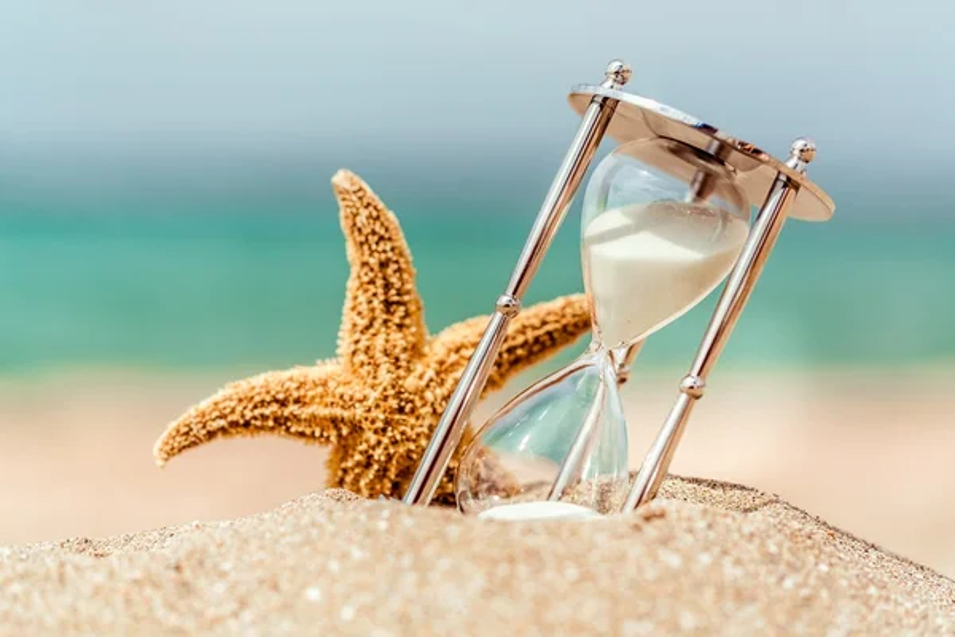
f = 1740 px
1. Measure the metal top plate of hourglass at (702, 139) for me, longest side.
74 mm.
